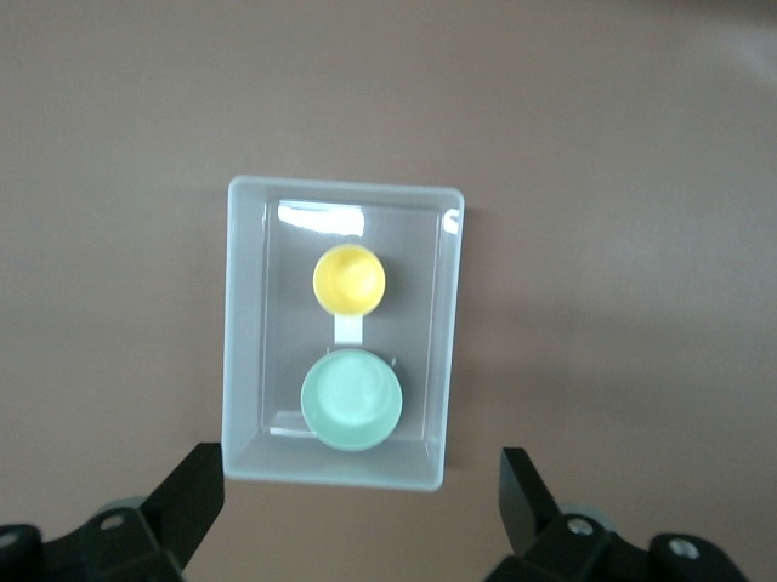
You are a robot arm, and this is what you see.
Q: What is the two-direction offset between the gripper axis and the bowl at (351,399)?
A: Left: 0.042 metres / down: 0.107 metres
